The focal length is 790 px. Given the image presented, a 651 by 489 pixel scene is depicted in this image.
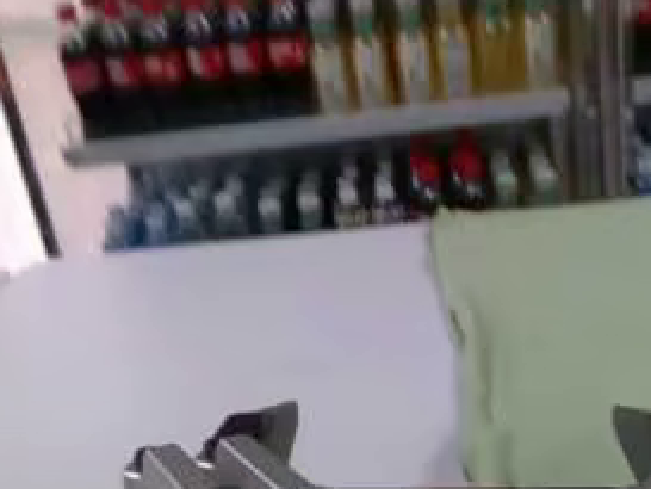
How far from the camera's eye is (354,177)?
1.52 meters

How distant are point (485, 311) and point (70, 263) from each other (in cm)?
38.7

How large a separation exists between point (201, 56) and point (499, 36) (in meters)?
0.51

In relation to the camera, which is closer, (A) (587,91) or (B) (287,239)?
(B) (287,239)

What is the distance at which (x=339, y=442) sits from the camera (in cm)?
43.7

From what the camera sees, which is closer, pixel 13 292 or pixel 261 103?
pixel 13 292

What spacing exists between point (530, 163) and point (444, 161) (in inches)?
6.41

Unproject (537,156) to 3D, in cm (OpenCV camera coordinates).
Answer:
(40.7, -16.8, 146.3)

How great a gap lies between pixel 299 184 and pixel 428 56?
390 millimetres

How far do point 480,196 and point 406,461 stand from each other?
1025 mm

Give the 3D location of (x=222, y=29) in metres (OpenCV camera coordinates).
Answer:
(-0.168, -0.362, 1.345)

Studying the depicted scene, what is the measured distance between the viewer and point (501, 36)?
4.280ft

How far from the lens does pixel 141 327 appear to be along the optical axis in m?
0.60

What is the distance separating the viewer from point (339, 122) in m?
1.36

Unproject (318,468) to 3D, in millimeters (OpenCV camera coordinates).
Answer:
(-2, 118, 422)

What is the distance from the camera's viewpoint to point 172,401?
1.649ft

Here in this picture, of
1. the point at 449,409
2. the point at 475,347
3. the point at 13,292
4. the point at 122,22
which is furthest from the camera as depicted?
the point at 122,22

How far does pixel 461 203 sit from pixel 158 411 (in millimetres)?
992

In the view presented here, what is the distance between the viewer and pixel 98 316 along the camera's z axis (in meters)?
0.63

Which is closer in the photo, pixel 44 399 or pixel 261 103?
pixel 44 399

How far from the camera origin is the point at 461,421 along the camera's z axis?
43.4cm

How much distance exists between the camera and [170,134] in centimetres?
139.2

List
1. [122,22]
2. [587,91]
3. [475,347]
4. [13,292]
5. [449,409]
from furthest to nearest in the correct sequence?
[122,22]
[587,91]
[13,292]
[475,347]
[449,409]
